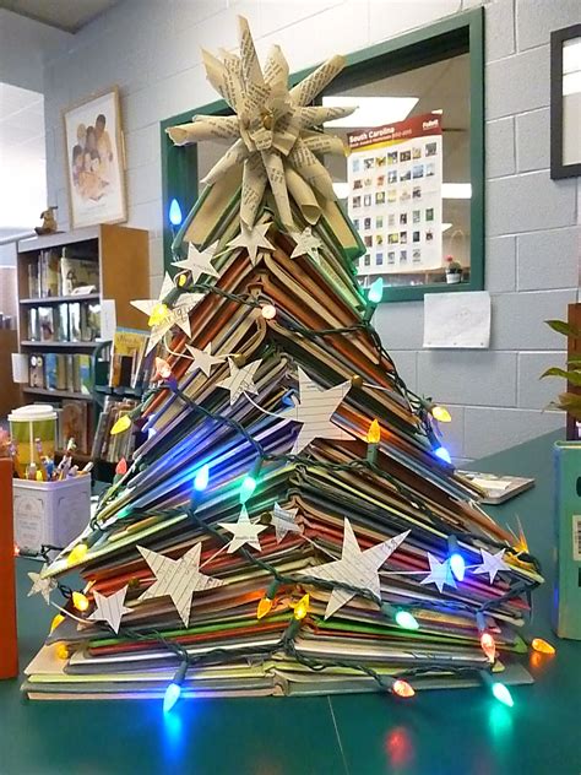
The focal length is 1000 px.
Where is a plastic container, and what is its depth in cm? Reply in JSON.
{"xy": [50, 511], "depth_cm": 166.9}
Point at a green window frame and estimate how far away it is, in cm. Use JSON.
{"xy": [354, 72], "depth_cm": 316.5}
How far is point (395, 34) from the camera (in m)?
3.01
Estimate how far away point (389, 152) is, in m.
3.08
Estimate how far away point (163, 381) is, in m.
1.37
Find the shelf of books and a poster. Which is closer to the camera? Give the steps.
Shelf of books: at (76, 320), depth ≈ 420.7 cm
Poster: at (397, 194), depth ≈ 306.9 cm
Depths: 306.9 < 420.7
Answer: poster
